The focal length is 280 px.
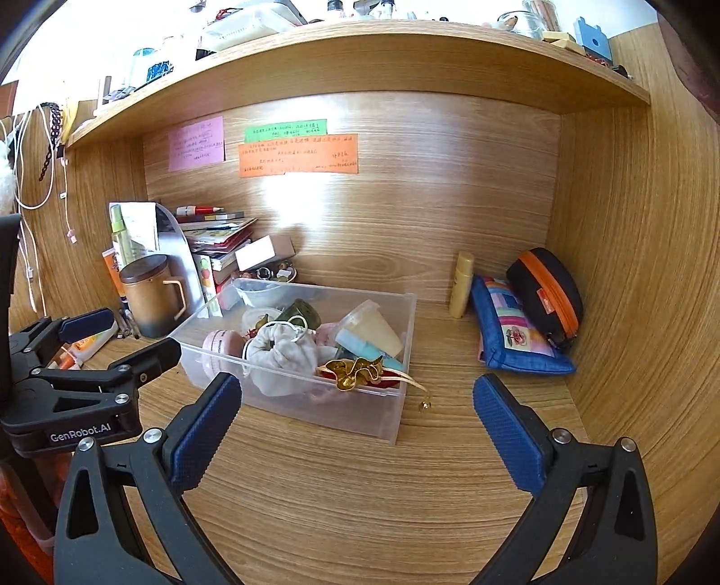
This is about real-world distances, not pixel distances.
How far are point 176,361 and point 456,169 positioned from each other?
1.347 ft

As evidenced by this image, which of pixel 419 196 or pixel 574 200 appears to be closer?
pixel 574 200

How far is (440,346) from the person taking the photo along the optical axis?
1.202 feet

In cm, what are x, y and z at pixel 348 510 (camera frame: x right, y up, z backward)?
(-0.6, -17.1, -17.7)

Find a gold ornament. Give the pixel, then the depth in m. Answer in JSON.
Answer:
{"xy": [353, 371], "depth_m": 0.202}

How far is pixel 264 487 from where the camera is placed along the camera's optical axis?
0.192 m

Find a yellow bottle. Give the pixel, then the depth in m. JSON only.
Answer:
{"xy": [461, 283], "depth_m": 0.393}

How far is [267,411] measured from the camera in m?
0.269

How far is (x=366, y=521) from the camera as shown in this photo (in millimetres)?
168

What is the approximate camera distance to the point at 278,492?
0.618ft

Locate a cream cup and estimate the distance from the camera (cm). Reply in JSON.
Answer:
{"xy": [373, 328], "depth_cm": 28.3}

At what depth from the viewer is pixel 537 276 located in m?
0.293

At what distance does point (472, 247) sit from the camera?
41.3 cm

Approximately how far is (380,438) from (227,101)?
497mm

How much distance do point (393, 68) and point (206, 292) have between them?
425 mm

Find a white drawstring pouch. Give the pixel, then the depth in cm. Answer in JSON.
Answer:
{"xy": [283, 355], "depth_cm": 22.7}

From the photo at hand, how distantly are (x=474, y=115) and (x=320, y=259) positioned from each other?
343 millimetres

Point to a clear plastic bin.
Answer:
(391, 405)

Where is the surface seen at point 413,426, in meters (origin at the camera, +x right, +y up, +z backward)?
(0.058, -0.128, -0.255)

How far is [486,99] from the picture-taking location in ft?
0.965

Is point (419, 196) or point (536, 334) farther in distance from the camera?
point (419, 196)

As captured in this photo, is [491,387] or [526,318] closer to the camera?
[491,387]
